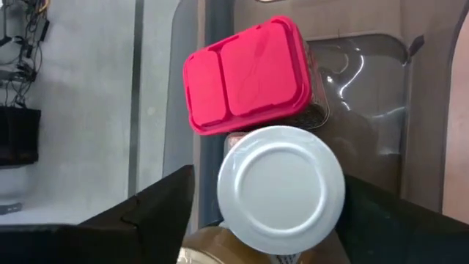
[request] What's the along-axis gap between the gripper tips and the red-lidded container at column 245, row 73?
[reply] 0.7 inches
[request] I need the distance from the fingertips to the white lid.
[reply] 1.2 inches
[request] Left/right offset of the red-lidded container with respect to the end effector?
[reply] left by 0.2 inches
[request] From the end effector's own viewpoint, up or down to point at the red-lidded container?
[reply] up
